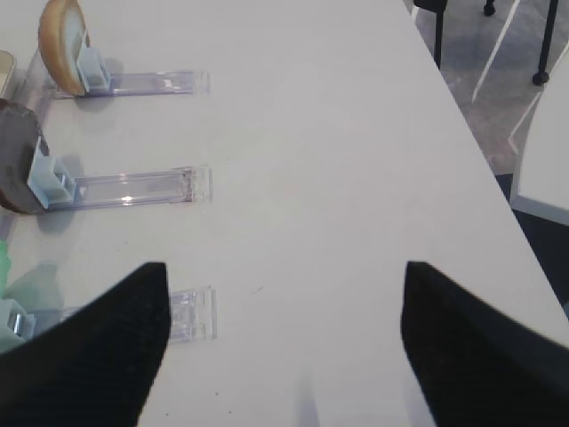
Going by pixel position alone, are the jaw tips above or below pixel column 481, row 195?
below
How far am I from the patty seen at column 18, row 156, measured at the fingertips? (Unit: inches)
11.9
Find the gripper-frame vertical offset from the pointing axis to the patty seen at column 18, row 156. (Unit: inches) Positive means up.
-0.9
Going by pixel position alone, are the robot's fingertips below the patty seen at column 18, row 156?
yes
